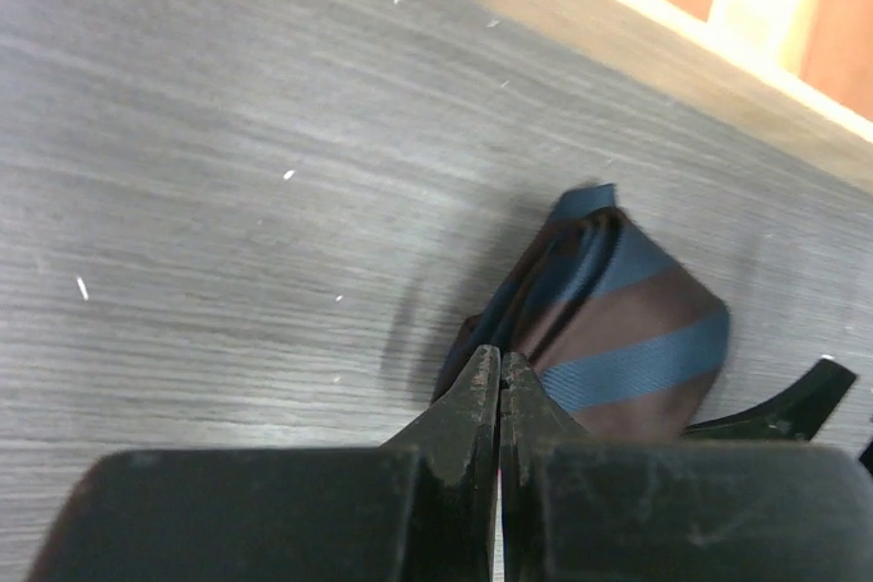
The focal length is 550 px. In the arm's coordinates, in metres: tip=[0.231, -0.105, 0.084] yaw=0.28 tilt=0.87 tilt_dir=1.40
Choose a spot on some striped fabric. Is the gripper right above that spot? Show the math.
Striped fabric: at (599, 308)
Where the gripper would land: (414, 323)
Offset right in the picture: about 0.043 m
Offset up in the picture: about 0.011 m
Picture right, in the arm's axes = (cos(yaw), sin(yaw)) = (cos(0.28), sin(0.28)) = (0.961, 0.276)
Picture up, in the arm's axes = (-sin(yaw), cos(yaw)) = (-0.276, 0.961)
Move = offset right * picture right + offset up * picture up = 0.043 * (0.961, 0.276) + 0.011 * (-0.276, 0.961) = (0.038, 0.022) m
Goal = tip + move = (0.231, -0.105) + (0.038, 0.022) = (0.269, -0.083) m
Length of the move = sqrt(0.038^2 + 0.022^2) = 0.044 m
Lined up (within 0.02 m)? 0.044 >= 0.02, so no
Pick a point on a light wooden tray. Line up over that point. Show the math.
Light wooden tray: at (869, 75)
Where the gripper would land: (414, 323)
Offset right in the picture: about 0.199 m
Offset up in the picture: about 0.106 m
Picture right, in the arm's axes = (cos(yaw), sin(yaw)) = (cos(0.28), sin(0.28)) = (0.961, 0.276)
Picture up, in the arm's axes = (-sin(yaw), cos(yaw)) = (-0.276, 0.961)
Move = offset right * picture right + offset up * picture up = 0.199 * (0.961, 0.276) + 0.106 * (-0.276, 0.961) = (0.162, 0.157) m
Goal = tip + move = (0.231, -0.105) + (0.162, 0.157) = (0.393, 0.052) m
Length of the move = sqrt(0.162^2 + 0.157^2) = 0.226 m
Already lined up (within 0.02 m)? 0.226 >= 0.02, so no
